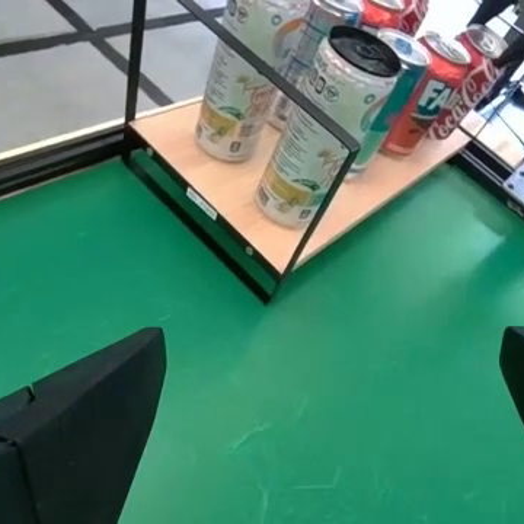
1. From what the wrist cam shows, up or down to be dead-on the silver can at pixel (352, 74)? Tell me briefly.
Up, in the image.
2. The blue-tabbed can at pixel (414, 67) closer than 16cm to the fingertips? Return a boolean.
false
3. How far does the silver can at pixel (352, 74) sit to either side of the jaws? Give it in cm. Round it. Answer in a sentence.
I'd say 3cm to the right.
4. How big is the sideways gap from the hand to the red can at pixel (447, 70), and which way? Give it in cm. Round it. Tell me briefly.
14cm to the right.
5. Tell me whether the jaws would still fall short of the red can at pixel (447, 70) once pushed 70cm along their axis. Return a boolean.
false
6. Using the camera on the wrist, should the hand be nudged up or down to point right at the red can at pixel (447, 70)? Tell me briefly.
Up.
